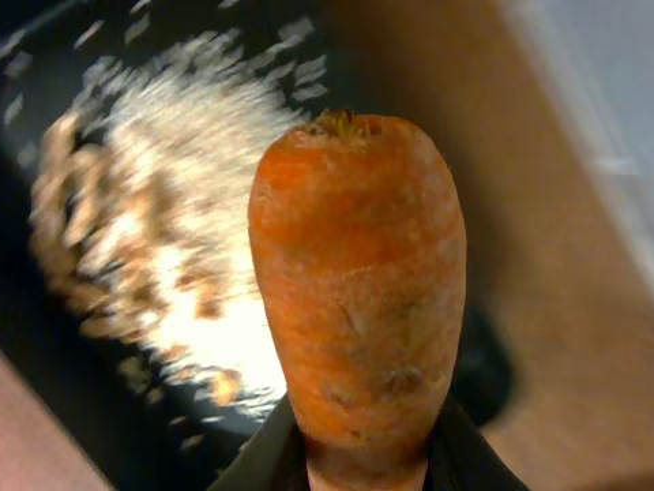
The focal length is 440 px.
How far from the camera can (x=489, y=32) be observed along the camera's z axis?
20.9 cm

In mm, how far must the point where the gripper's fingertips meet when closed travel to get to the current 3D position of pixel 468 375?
168

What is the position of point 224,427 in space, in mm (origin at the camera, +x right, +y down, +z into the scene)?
(-55, 98, 245)

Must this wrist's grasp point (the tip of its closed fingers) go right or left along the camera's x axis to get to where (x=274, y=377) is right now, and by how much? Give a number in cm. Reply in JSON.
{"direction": "left", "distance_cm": 3.6}

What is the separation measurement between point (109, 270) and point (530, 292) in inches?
8.50

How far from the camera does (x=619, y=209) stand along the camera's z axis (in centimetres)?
22.1

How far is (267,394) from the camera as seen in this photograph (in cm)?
23.9

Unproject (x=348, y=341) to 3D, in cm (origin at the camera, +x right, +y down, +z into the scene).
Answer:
(0.3, 1.3, 6.2)

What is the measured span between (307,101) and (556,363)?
0.647 ft

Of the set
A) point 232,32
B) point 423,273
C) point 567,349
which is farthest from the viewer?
point 567,349

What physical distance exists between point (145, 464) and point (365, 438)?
0.205 metres

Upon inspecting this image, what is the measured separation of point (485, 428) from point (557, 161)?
0.511ft

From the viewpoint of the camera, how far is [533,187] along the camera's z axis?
22.2 centimetres

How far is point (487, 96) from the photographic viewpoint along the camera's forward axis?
215 mm

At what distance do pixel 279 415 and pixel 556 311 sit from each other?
0.208 m

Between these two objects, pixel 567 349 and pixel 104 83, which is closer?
pixel 104 83

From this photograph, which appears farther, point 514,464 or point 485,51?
point 514,464

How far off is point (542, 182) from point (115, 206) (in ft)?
0.695

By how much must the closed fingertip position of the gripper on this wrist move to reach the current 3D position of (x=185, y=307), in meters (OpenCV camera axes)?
(-0.077, -0.003, 0.130)

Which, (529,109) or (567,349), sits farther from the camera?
(567,349)

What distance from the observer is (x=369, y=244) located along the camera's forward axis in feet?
0.189

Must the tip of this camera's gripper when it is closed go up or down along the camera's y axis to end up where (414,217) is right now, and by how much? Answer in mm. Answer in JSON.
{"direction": "up", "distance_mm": 38}

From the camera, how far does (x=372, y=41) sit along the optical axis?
0.210 metres

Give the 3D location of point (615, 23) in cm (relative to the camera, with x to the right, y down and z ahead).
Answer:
(14.2, -10.9, 20.3)

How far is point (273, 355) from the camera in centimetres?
22.9

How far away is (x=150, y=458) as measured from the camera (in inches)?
9.32

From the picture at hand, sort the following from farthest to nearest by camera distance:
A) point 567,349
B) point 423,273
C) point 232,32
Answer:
point 567,349 > point 232,32 > point 423,273
